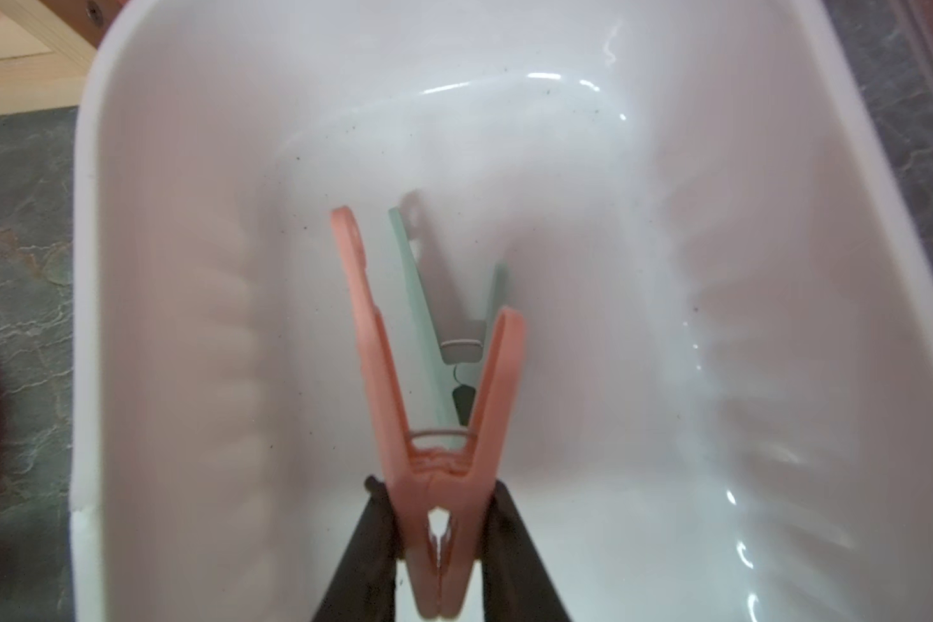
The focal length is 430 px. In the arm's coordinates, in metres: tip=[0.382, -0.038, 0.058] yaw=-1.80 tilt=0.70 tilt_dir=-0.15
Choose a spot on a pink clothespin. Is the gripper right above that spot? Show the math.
Pink clothespin: at (443, 478)
Spot straight below the gripper: (436, 510)
Offset right in the picture ≈ 0.002 m
Offset up in the picture ≈ 0.009 m
Picture right, in the arm's axes = (cos(yaw), sin(yaw)) = (cos(-1.80), sin(-1.80)) = (-0.227, -0.974)
Picture up, in the arm's axes = (-sin(yaw), cos(yaw)) = (0.974, -0.227)
Move = offset right * picture right + offset up * picture up = 0.002 * (-0.227, -0.974) + 0.009 * (0.974, -0.227) = (0.008, -0.004) m
Goal = tip + move = (0.382, -0.038) + (0.008, -0.004) = (0.390, -0.042) m
Length of the move = sqrt(0.008^2 + (-0.004)^2) = 0.009 m
Lined up (within 0.02 m)? 0.009 < 0.02, so yes
